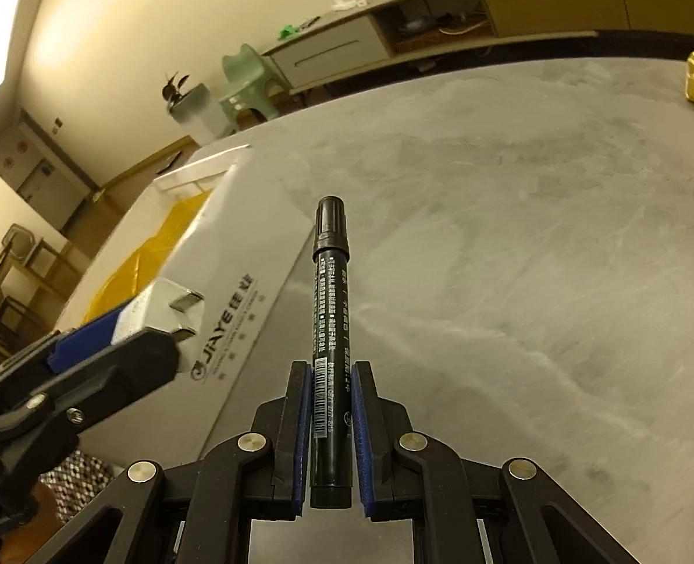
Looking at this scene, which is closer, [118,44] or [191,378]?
[191,378]

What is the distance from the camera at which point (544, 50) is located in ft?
3.680

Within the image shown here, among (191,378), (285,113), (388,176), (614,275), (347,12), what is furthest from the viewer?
(285,113)

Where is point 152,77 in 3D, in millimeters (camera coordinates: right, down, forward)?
(-1591, -1711, 2307)

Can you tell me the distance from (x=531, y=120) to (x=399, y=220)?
19.6 cm

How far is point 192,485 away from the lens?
0.217ft

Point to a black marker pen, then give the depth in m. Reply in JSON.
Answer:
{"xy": [330, 325], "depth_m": 0.132}

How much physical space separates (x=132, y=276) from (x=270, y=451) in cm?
44.4

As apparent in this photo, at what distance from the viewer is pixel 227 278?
0.299 meters

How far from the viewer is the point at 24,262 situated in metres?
2.849

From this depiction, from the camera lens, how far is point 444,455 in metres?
0.075

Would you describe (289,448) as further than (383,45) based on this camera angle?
No

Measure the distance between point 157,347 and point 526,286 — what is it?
0.771 feet

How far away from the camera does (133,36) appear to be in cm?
194.4

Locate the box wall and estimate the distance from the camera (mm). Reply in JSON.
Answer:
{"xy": [238, 313], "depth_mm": 314}

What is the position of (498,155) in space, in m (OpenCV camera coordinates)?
(0.156, -0.128, 0.326)

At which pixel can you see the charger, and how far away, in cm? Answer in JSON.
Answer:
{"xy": [163, 310], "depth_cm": 10.8}

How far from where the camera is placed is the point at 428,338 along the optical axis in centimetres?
25.3

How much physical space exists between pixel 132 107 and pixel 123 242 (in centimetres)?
333.6

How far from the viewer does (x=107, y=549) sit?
4.5 centimetres
